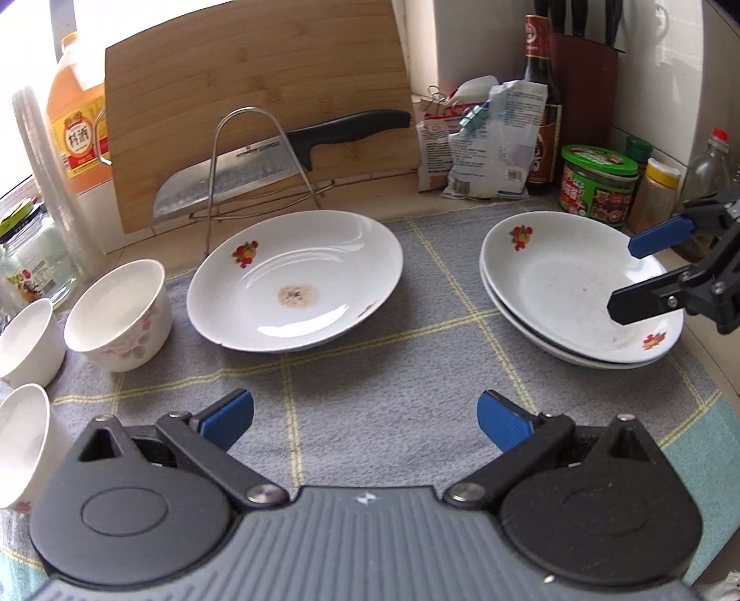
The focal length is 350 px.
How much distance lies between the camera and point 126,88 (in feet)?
0.85

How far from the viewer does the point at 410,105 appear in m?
0.33

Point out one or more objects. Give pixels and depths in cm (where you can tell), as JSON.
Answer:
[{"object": "knife", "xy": [278, 162], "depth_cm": 32.2}, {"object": "bamboo cutting board", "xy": [259, 102], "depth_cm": 30.2}, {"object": "green-lidded jar", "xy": [597, 185], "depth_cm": 30.4}, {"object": "plain bowl", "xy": [28, 338]}, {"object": "wire rack", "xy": [211, 185]}, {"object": "floral bowl", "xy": [120, 315], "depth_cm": 26.7}]

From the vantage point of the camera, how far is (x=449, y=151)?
1.271ft

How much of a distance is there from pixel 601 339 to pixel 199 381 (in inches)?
12.02

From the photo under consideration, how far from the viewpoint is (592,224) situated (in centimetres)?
27.4

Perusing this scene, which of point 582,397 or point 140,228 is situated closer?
point 582,397

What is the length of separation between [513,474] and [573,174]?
386mm

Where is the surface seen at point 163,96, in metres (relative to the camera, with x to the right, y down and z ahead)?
(-0.224, -0.232, 0.275)

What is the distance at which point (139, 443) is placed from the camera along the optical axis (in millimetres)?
76

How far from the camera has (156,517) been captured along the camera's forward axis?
0.05 metres

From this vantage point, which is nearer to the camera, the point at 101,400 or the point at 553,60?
the point at 101,400

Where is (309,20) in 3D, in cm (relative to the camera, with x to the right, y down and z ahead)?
(-6.4, -31.8, 27.6)

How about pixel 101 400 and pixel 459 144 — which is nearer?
pixel 101 400

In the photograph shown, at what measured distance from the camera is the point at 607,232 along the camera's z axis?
0.872ft

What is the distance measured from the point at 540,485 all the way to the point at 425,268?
25.7cm

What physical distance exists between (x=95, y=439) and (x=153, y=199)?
332 mm

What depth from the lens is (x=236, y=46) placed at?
27.2 centimetres
